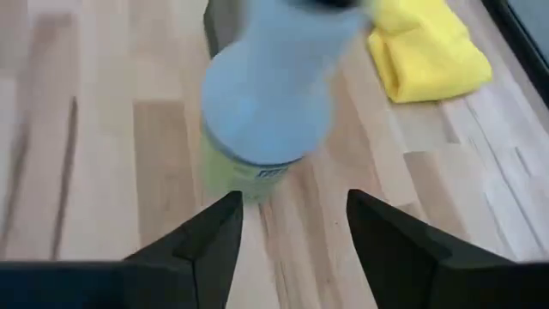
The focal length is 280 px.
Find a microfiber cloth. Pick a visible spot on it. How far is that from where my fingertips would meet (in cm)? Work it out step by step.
Where the fingertips would meet: pixel (301, 201), depth ≈ 10.9 cm
Microfiber cloth: pixel (433, 67), depth ≈ 31.6 cm
Ahead = object depth - fingertip depth = 31.6 - 10.9 = 20.7 cm
Right of the fingertips ≈ 17.3 cm
Down from the fingertips ≈ -11.9 cm
Distance = sqrt(ahead^2 + right^2 + down^2) = sqrt(20.7^2 + 17.3^2 + (-11.9)^2) = 29.5 cm
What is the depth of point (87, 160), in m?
0.233
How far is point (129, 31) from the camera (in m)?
0.295
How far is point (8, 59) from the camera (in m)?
0.255
